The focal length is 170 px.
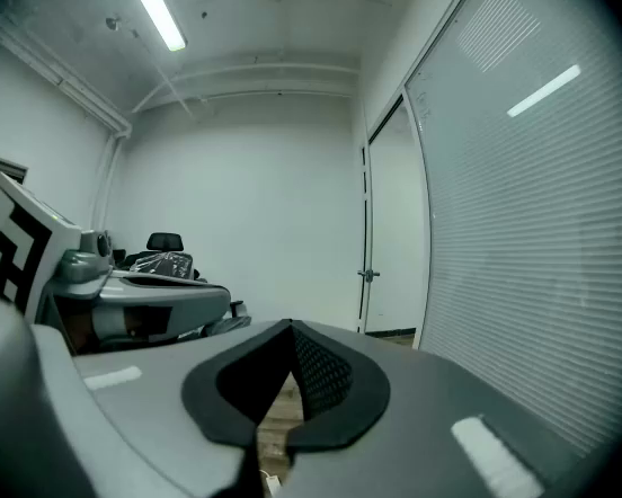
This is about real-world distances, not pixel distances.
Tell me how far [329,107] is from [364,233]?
170.5 cm

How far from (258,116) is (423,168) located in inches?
77.63

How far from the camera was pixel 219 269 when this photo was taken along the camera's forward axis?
166.8 centimetres

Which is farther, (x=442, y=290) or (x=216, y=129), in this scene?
(x=216, y=129)

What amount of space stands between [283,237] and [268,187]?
1.859 ft

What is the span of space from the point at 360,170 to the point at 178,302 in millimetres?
1937

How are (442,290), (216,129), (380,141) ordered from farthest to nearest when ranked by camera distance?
1. (216,129)
2. (380,141)
3. (442,290)

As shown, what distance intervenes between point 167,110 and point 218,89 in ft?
3.211

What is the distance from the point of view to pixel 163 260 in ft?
3.608

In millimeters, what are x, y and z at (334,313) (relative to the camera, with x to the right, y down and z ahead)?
(252, 692, 1770)

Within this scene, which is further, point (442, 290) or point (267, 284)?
point (267, 284)

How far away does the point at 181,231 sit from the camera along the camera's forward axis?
63.43 inches

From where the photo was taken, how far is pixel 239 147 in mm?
1695

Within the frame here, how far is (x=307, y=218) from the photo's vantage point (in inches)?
69.20

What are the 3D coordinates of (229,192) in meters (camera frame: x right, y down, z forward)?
(-0.890, -0.625, 1.676)

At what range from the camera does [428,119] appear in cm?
73.0

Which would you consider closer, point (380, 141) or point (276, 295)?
point (380, 141)

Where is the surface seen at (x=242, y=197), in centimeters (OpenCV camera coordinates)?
(-73.0, -55.4, 169.2)

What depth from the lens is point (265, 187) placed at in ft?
5.646

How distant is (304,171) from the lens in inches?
69.71

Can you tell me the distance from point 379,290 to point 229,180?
1.876 metres

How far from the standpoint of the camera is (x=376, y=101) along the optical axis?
1.210 metres

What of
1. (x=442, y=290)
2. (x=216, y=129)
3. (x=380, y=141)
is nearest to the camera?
(x=442, y=290)
